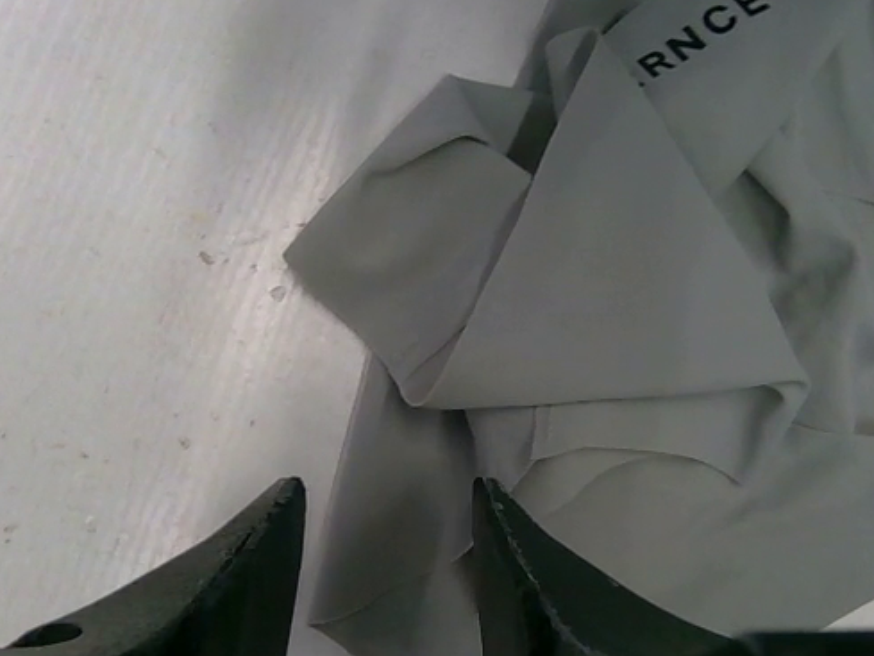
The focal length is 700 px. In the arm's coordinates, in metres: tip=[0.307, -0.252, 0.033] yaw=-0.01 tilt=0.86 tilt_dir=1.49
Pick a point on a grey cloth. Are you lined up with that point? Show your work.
Grey cloth: pixel (687, 263)
Going straight down, the gripper lands at: (387, 477)
Error right in the picture ≈ 0.072 m
Error up in the picture ≈ 0.053 m
Picture right, in the arm's axes = (cos(yaw), sin(yaw)) = (cos(-0.01), sin(-0.01)) = (1.000, -0.010)
Picture up, in the arm's axes = (-sin(yaw), cos(yaw)) = (0.010, 1.000)
Move = error right × picture right + error up × picture up = 0.072 × (1.000, -0.010) + 0.053 × (0.010, 1.000) = (0.073, 0.052) m
Goal = tip + move = (0.307, -0.252) + (0.073, 0.052) = (0.380, -0.200) m
Distance to move = √(0.073² + 0.052²) = 0.090 m
Lined up (within 0.02 m)? 0.090 ≥ 0.02, so no
